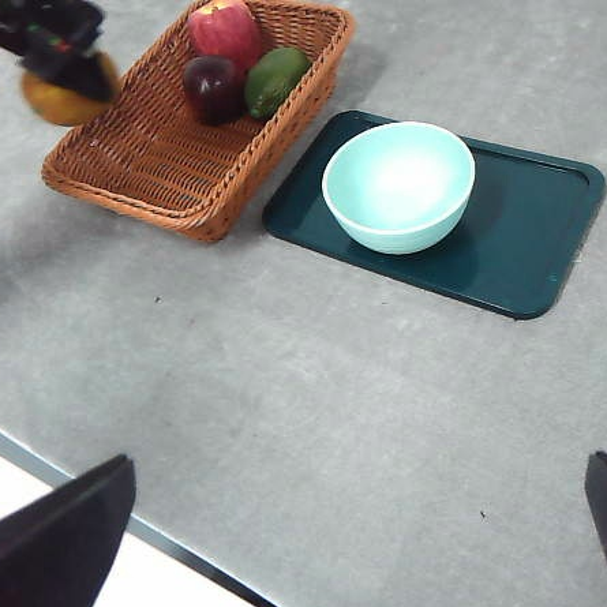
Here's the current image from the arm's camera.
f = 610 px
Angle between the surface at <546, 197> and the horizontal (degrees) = 1
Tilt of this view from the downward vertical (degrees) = 36
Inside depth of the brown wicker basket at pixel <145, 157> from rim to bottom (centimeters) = 5
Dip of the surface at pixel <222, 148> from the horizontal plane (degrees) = 1
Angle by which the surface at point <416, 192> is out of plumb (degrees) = 61
